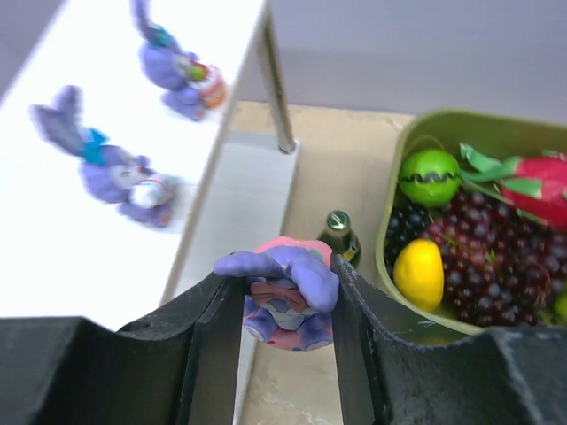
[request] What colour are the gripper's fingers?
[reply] The gripper's fingers are black.
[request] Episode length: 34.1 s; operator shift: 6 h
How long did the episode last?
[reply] The episode lasted 34.1 s.
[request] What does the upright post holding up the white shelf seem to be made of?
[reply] Metal
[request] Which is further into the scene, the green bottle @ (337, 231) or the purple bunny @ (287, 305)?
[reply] Looks like the green bottle.
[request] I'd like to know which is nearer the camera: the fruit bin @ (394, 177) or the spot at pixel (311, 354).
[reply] The fruit bin @ (394, 177) is closer to the camera.
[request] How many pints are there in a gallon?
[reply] Eight pints
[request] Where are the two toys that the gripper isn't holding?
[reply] On the white shelf
